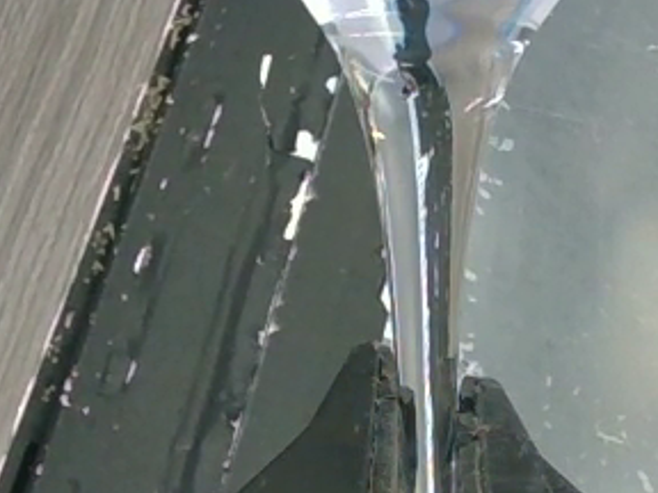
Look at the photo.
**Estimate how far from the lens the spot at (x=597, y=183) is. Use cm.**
It's 43 cm away.

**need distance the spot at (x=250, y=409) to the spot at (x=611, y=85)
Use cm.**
Best guess: 23 cm.

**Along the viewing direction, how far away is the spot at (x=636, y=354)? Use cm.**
It's 41 cm away.

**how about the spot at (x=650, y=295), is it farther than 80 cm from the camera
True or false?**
false

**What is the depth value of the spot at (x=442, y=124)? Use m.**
Its depth is about 0.09 m.

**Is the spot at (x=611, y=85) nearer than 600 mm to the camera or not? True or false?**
true

